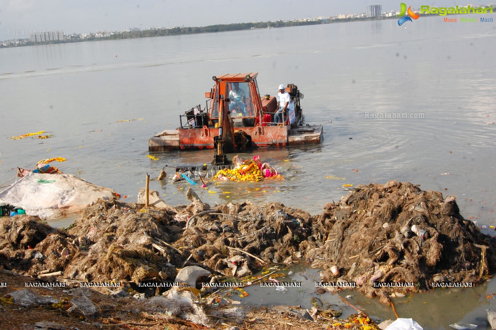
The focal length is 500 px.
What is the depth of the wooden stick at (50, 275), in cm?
766.4
